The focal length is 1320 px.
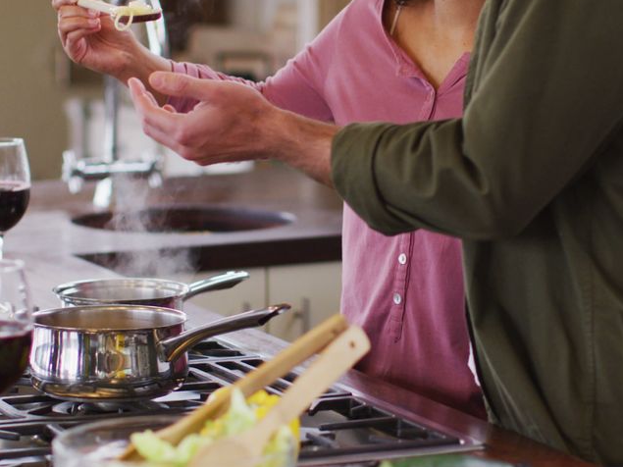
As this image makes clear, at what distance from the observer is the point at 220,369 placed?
5.28ft

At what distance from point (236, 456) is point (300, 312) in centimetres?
175

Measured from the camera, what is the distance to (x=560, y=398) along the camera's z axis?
1383 millimetres

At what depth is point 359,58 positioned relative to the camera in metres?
1.86

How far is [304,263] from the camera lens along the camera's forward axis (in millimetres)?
2647

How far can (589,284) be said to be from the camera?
1.35m

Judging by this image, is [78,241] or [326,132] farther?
[78,241]

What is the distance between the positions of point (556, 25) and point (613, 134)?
0.49ft

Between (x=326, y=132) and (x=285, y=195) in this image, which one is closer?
(x=326, y=132)

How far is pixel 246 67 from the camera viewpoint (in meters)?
5.39

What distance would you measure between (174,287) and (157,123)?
0.32 meters

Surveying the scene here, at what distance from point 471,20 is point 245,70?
12.0ft

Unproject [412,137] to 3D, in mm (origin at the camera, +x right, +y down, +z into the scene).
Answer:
(101, -95, 1310)

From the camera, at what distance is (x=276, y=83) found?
200cm

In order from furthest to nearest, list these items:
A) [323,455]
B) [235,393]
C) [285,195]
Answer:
[285,195]
[323,455]
[235,393]

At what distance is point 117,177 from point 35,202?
10.4 inches

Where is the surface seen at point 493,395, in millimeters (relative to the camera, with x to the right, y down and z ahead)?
(204, 182, 1472)

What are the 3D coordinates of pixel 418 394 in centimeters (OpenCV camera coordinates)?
(13, 19, 155)

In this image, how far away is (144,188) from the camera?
10.4ft

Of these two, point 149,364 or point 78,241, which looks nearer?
point 149,364

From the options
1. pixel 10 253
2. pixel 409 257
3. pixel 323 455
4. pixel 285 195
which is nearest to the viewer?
pixel 323 455

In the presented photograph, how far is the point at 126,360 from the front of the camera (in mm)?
1441

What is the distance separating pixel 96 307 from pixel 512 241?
1.61 ft
